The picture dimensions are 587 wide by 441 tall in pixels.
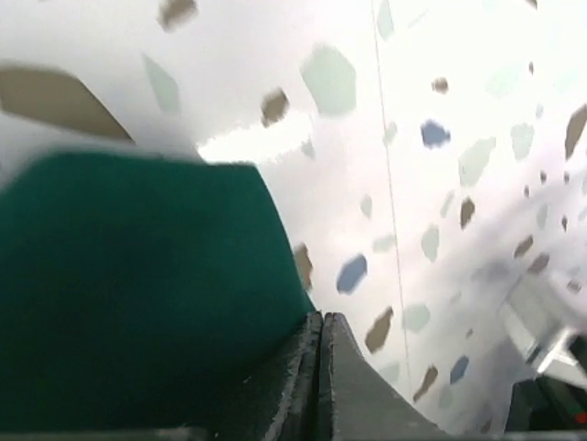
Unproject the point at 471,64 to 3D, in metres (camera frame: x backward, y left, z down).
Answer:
(-0.194, -0.066, -0.058)

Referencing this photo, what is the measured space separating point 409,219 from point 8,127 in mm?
134

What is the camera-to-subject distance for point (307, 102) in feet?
0.544

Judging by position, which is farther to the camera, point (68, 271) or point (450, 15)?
point (450, 15)

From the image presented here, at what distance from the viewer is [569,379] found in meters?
0.188

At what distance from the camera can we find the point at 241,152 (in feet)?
0.527

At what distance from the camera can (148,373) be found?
0.510 feet

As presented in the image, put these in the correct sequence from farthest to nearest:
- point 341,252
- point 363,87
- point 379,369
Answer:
point 379,369 > point 341,252 > point 363,87

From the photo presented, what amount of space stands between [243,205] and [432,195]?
0.280 ft

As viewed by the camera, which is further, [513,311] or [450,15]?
[513,311]

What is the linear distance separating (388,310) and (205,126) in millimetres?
110

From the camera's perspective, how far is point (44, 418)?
146 millimetres

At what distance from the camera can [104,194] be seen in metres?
0.141

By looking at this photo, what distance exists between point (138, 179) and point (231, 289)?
0.040 meters

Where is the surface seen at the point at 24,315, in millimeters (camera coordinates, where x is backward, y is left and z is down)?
(-140, 66, 24)

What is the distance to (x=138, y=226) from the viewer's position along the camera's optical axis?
0.146 metres

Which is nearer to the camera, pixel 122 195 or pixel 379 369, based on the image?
pixel 122 195

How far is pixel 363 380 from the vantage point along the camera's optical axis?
9.3cm

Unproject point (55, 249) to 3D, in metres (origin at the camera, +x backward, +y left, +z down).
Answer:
(-0.140, 0.058, 0.007)

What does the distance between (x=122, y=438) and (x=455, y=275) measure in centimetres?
21.3

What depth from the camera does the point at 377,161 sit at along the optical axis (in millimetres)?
187

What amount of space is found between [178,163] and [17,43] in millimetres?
45

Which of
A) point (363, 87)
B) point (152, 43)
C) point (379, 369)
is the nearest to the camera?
point (152, 43)
